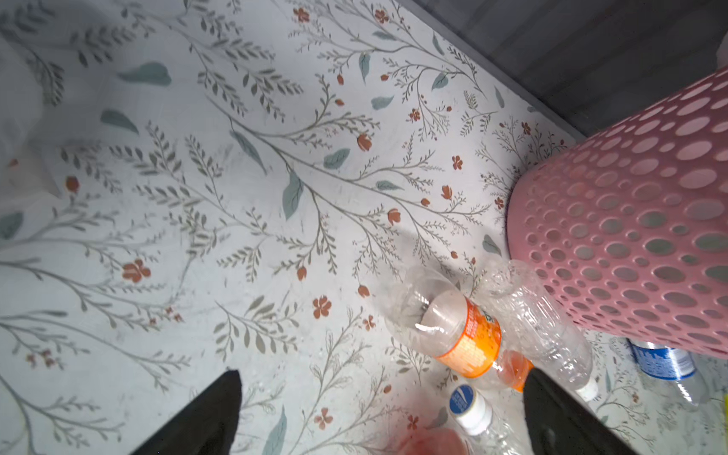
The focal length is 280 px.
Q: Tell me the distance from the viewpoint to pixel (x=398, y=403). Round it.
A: Roughly 25 centimetres
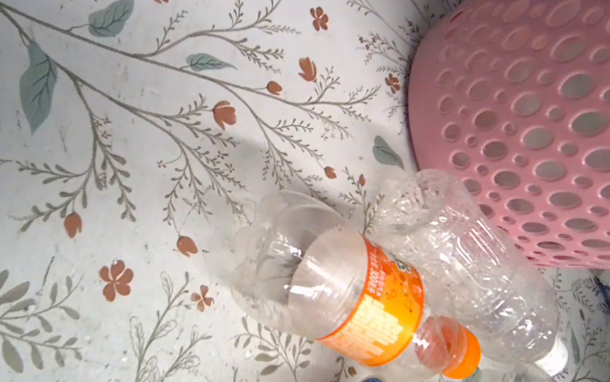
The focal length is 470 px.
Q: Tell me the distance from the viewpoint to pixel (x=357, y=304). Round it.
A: Roughly 23 centimetres
